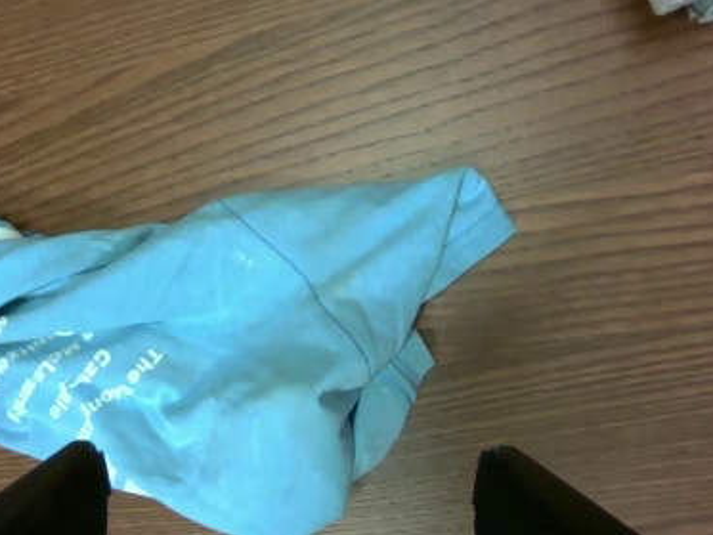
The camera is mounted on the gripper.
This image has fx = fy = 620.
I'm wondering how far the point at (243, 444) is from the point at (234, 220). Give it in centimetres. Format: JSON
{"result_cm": 11.2}
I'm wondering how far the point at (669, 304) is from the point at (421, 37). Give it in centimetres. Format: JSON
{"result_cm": 17.9}
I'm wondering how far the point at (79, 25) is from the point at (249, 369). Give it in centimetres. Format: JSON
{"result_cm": 22.2}
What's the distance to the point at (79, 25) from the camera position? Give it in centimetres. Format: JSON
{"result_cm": 34.1}
